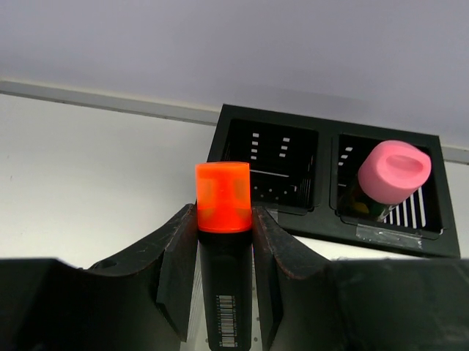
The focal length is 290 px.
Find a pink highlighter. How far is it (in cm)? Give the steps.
Position in the image: (396, 168)
Edge pixels: (360, 168), (405, 198)
Size in pixels = sqrt((405 - 360)^2 + (198 - 168)^2) = 54 px
Real size: about 3.8 cm
Distance = focal length * real size / size in pixels = 290 * 3.8 / 54 = 20.4 cm
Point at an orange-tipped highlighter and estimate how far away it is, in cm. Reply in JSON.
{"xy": [222, 182], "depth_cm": 12.5}
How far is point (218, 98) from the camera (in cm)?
41.8
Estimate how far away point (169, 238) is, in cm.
9.8
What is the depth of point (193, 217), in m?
0.12
